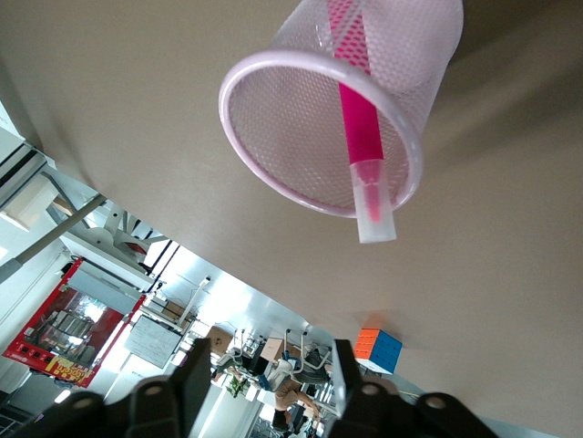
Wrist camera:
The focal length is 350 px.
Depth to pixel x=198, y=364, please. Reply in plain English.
Estimated at 14.0 cm.
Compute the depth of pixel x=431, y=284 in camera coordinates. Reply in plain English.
Maybe 40.4 cm.
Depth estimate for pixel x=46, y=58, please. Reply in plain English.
The depth is 35.9 cm.
